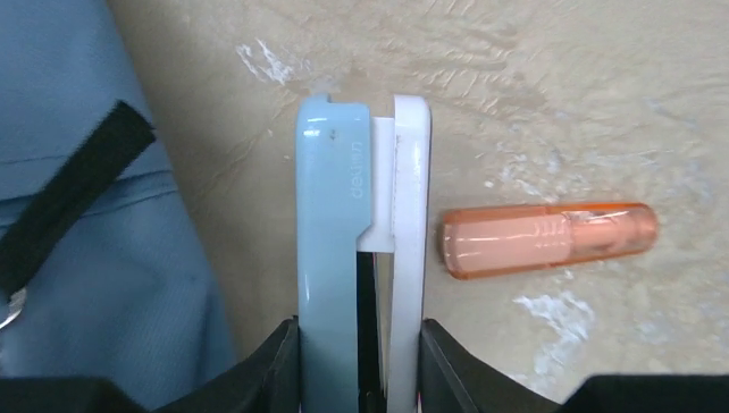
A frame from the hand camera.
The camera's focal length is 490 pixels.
- What is the distance between the translucent orange tube at (x=550, y=241) and the bag at (x=5, y=95), measured point to point?
- 0.179m
- Length of the straight line joining pixel (x=125, y=289) and pixel (x=554, y=51)?
- 0.182m
- Determine whether the translucent orange tube at (x=550, y=241) is positioned at a distance of less than 0.5m from the camera. Yes or no?
- yes
- Looking at this photo, what's the depth of the bag at (x=5, y=95)?
- 0.124m
